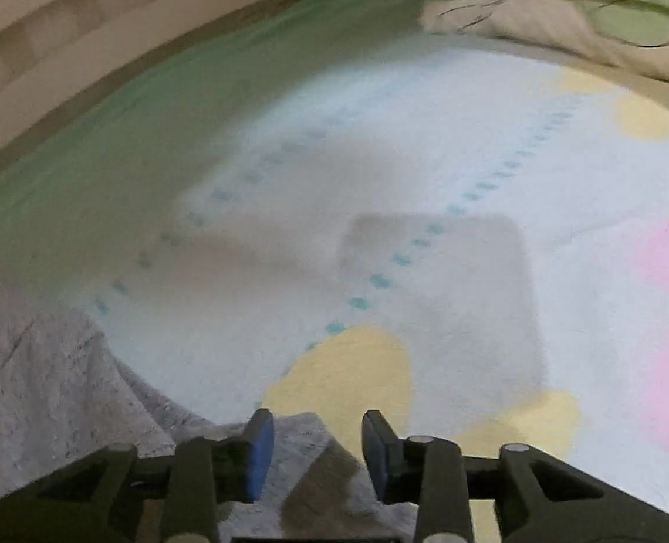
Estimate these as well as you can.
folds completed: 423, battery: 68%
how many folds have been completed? 423 folds
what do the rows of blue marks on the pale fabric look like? They look like dashed lines made of short blue-green dabs.
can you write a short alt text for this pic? A robot gripper reaches over a patterned pale sheet with a crumpled grey cloth at the lower left.
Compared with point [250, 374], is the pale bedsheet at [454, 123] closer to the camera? Nope
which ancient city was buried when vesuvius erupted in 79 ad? pompeii
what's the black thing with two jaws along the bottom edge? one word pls gripper
